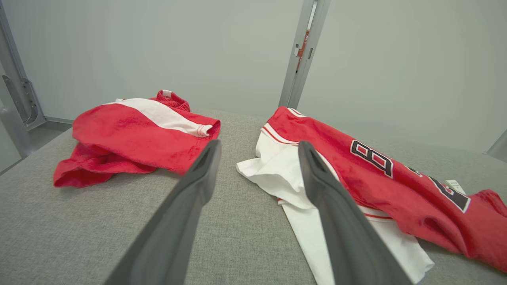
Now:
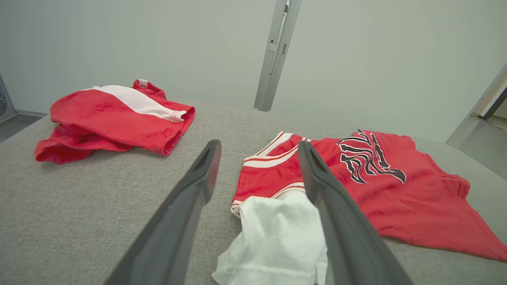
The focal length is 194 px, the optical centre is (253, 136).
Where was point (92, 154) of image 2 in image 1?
[114, 177]
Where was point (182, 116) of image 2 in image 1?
[208, 131]
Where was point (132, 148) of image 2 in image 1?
[156, 169]
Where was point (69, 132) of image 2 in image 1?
[91, 152]
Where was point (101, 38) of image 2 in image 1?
[125, 47]
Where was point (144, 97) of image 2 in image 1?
[168, 110]
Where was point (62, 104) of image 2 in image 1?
[84, 119]
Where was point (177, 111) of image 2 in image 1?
[202, 126]
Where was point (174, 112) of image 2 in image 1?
[200, 127]
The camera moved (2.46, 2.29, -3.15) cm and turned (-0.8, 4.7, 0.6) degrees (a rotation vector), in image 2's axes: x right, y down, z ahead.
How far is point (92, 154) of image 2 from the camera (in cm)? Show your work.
In image 1: (114, 177)
Lens distortion: small
With the camera's turn undone = (114, 177) rotated by (0.8, -4.7, -0.6) degrees = (89, 178)
Shift in y = 178 - 154 = 24 px
Pixels from centre = 178 - 136 = 42 px
Depth = (focal length * move down - pixels from centre * move ahead) / shift = (194 * 2.29 - 42 * (-3.15)) / 24 = (444.26 - (-132.3)) / 24 = 576.56 / 24 = 24.0 cm
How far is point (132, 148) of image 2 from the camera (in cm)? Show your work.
In image 1: (156, 169)
Lens distortion: small
With the camera's turn undone = (156, 169) rotated by (0.8, -4.7, -0.6) degrees = (136, 169)
Shift in y = 169 - 148 = 21 px
Pixels from centre = 169 - 136 = 33 px
Depth = (focal length * move down - pixels from centre * move ahead) / shift = (194 * 2.29 - 33 * (-3.15)) / 21 = (444.26 - (-103.95)) / 21 = 548.21 / 21 = 26.1 cm
